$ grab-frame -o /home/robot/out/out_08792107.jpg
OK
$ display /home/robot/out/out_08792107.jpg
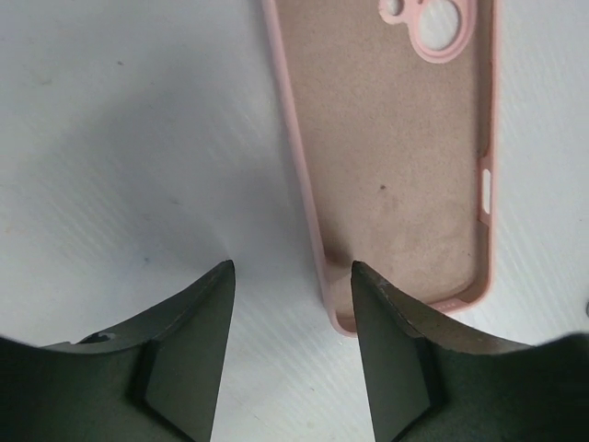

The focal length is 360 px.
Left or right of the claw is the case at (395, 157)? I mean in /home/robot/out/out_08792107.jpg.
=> Right
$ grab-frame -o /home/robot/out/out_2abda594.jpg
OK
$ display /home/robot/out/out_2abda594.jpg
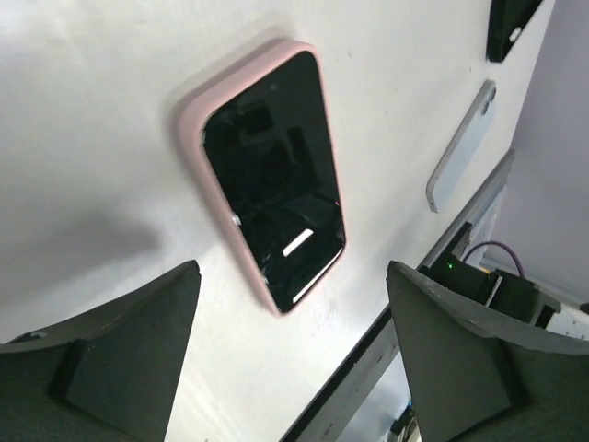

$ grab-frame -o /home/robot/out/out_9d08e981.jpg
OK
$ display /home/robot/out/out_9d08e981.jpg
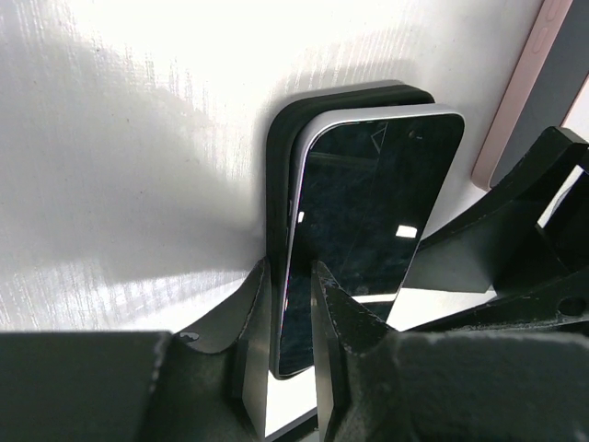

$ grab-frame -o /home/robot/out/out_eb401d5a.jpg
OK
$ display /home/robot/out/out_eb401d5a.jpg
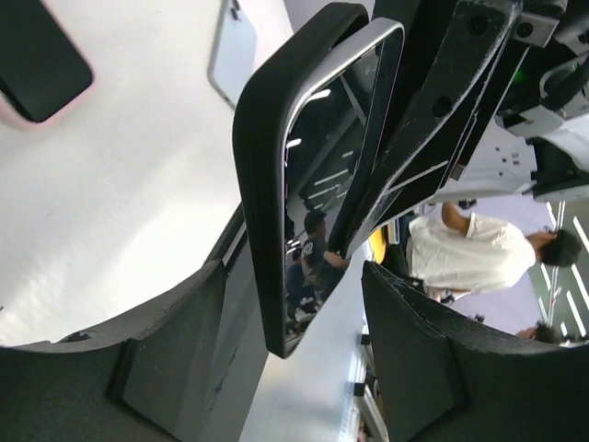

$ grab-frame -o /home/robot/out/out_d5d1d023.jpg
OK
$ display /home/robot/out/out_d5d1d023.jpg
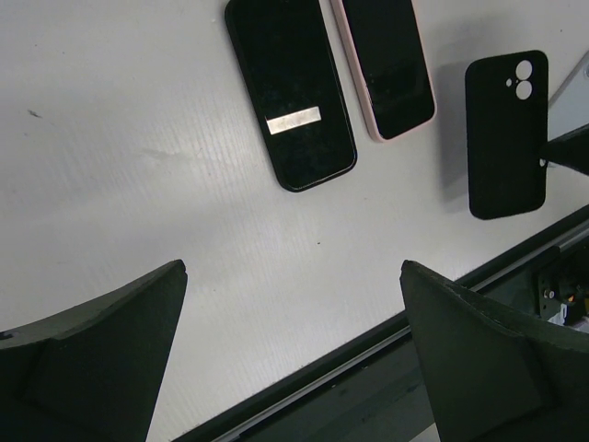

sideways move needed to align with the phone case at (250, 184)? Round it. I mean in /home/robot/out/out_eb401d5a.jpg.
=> Left by 1 centimetre
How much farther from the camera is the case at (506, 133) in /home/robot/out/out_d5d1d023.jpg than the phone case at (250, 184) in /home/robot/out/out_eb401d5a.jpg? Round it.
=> 24 centimetres
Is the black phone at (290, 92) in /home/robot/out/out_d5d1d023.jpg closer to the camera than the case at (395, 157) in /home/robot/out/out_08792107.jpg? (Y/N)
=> N
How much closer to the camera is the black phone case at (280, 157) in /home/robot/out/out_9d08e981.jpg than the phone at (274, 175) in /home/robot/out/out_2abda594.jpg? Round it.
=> 5 centimetres
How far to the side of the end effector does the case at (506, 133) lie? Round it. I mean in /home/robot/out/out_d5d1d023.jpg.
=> Right by 20 centimetres
